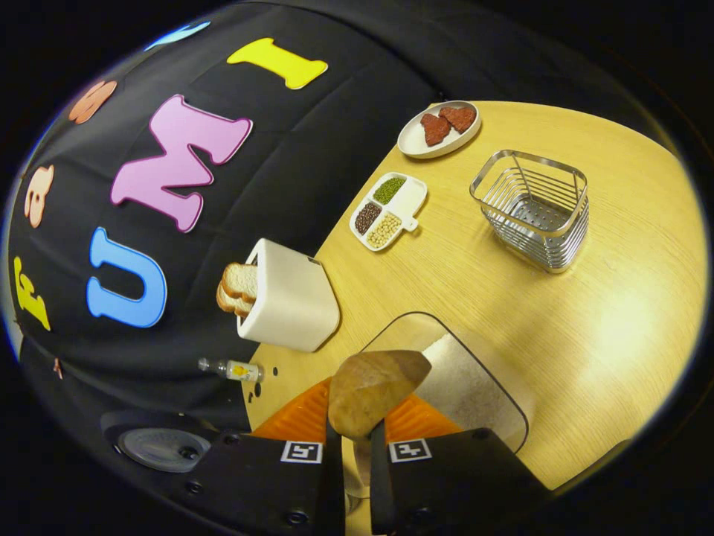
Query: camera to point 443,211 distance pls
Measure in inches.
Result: 13.7 in.
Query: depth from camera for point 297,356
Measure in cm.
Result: 49.2 cm.
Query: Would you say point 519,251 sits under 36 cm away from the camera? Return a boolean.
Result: True
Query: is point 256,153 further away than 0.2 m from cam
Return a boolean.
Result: True
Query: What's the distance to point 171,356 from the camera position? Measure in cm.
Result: 57.8 cm.
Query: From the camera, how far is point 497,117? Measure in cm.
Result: 30.4 cm.
